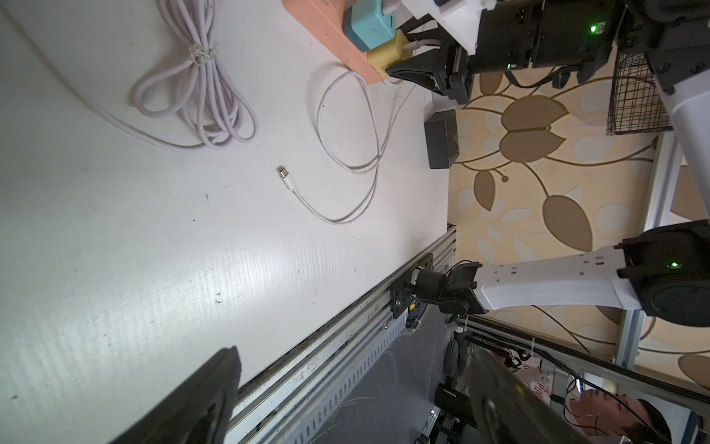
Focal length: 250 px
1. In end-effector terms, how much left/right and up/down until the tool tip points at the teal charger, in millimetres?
16 millimeters to the right / 141 millimeters up
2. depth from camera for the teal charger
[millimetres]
260 millimeters
